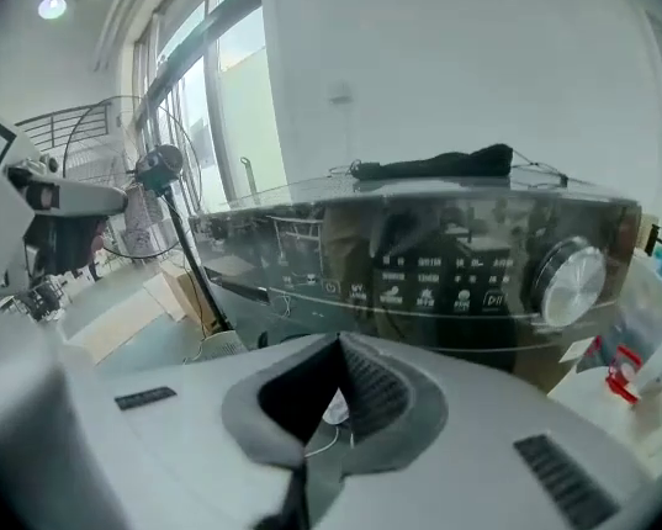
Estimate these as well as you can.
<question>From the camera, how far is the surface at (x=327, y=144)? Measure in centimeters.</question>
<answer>77.1</answer>
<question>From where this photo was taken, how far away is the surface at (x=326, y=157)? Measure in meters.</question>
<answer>0.805</answer>
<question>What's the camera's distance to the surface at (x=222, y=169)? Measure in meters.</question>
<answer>1.467</answer>
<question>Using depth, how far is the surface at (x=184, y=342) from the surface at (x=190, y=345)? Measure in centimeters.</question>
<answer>8.0</answer>
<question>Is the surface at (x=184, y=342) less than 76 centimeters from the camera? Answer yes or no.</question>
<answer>no</answer>
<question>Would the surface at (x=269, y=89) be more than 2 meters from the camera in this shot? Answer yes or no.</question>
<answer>no</answer>
